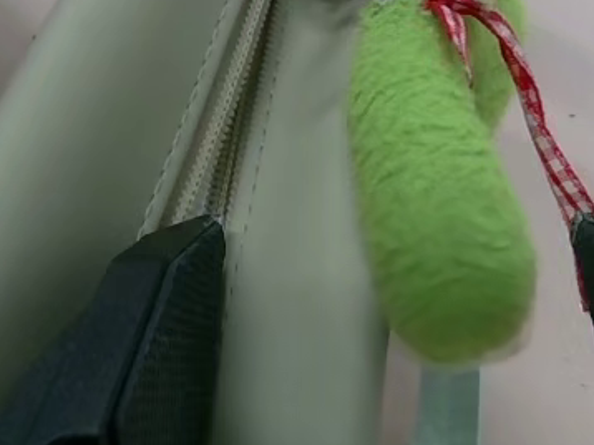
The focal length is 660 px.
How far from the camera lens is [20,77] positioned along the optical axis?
0.320ft

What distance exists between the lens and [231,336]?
9.7 cm

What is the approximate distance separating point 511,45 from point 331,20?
1.30 inches

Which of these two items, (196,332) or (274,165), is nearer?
(196,332)

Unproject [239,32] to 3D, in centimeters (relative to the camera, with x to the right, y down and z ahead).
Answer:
(-1.0, -3.4, 11.4)

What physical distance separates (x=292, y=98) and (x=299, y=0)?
23 mm

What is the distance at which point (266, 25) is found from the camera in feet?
0.389

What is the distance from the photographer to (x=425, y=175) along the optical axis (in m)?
0.091

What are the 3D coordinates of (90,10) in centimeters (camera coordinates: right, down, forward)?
(-3.2, -3.3, 10.1)

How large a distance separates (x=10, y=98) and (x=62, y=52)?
1.0 cm

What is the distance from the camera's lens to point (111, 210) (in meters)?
0.096

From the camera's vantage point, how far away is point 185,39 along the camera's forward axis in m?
0.108

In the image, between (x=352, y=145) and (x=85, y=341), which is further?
(x=352, y=145)

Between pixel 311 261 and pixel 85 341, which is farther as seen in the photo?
pixel 311 261

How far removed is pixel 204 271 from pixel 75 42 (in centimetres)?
4.1

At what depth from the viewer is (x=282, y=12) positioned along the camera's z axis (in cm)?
12.1

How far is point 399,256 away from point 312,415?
0.024 m

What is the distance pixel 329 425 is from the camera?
90 mm

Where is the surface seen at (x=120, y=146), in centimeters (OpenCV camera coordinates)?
(-2.6, -1.1, 9.9)

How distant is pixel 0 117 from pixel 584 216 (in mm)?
86

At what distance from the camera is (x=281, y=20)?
0.120 meters
